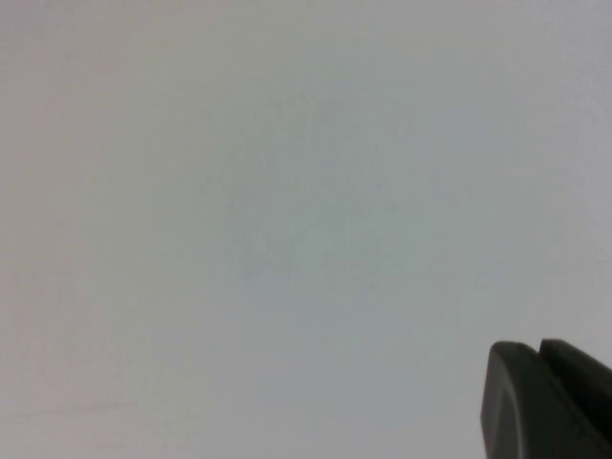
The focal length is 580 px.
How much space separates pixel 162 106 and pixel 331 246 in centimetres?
18.9

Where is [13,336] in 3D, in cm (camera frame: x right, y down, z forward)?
(-26.2, 9.0, 52.1)

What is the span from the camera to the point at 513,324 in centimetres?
52.0

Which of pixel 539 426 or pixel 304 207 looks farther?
pixel 304 207

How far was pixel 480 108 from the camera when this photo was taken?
19.97 inches

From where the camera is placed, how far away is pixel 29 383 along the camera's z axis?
52.5cm

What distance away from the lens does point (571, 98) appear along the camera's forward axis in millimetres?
507

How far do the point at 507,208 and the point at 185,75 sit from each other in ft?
0.991

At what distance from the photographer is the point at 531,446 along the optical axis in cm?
8.2

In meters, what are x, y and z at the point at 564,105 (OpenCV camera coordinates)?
(0.222, -0.112, 0.508)

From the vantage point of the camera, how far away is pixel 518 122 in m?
0.509

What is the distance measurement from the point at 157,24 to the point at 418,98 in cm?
22.8

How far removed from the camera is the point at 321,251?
51.7 centimetres

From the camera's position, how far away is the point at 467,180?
0.512m

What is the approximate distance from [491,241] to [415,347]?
11.6 centimetres

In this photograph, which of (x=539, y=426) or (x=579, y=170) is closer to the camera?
(x=539, y=426)

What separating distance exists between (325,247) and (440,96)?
16.4cm

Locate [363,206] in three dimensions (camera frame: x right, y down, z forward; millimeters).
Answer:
(49, -26, 513)

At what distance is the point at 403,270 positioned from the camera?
1.698 ft

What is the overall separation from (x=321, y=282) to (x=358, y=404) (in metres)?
0.116

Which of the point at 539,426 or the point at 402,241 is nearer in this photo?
the point at 539,426
